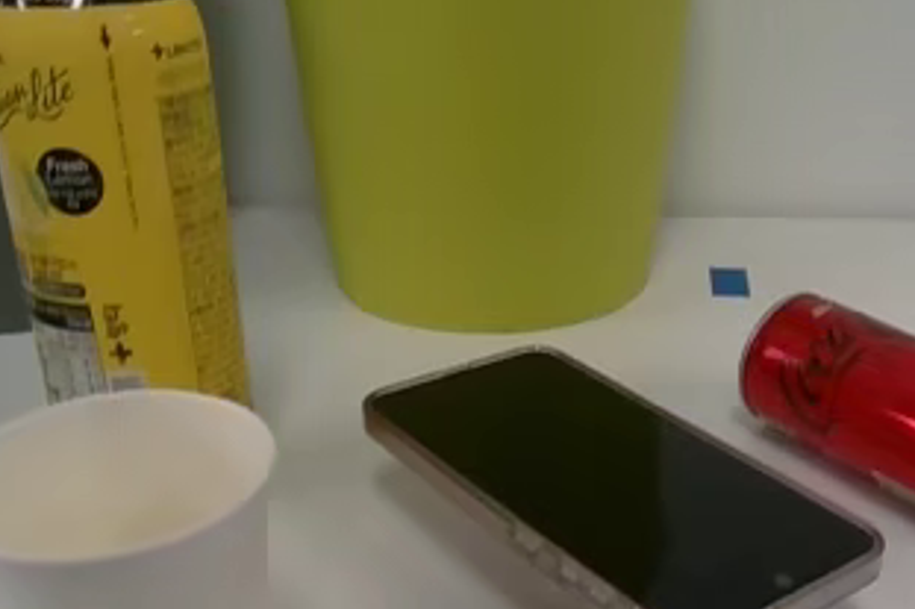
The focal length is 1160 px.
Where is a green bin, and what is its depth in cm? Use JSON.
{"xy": [481, 30], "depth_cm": 45.2}
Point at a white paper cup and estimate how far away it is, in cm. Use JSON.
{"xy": [113, 581], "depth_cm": 23.1}
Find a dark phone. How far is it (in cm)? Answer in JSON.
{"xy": [619, 501], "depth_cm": 33.0}
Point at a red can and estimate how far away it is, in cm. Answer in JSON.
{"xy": [901, 407], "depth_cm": 38.0}
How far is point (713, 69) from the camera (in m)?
0.635
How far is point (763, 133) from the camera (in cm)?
65.4
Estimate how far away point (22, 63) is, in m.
0.309
